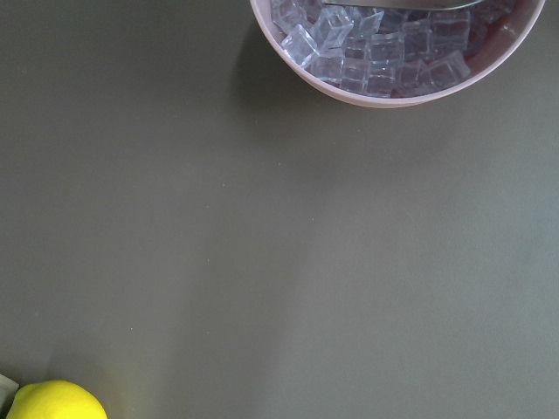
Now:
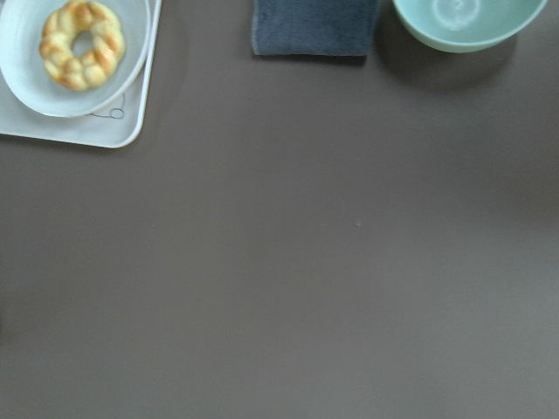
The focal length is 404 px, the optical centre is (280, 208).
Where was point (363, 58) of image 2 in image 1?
out of view
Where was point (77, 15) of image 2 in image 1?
out of view
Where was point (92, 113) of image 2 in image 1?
out of view
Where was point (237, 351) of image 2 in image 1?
out of view
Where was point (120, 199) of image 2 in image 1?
out of view
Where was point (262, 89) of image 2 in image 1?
out of view
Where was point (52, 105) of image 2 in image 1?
out of view
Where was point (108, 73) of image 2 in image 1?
out of view
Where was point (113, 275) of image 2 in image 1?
out of view
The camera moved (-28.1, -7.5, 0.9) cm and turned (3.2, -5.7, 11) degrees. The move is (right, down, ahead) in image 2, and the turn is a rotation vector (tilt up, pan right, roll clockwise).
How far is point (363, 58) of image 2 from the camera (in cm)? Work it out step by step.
Same point in image 1: out of view, so can't triangulate
Depth ≈ 41.8 cm
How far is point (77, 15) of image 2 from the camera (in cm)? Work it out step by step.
Same point in image 1: out of view, so can't triangulate
Depth ≈ 45.8 cm
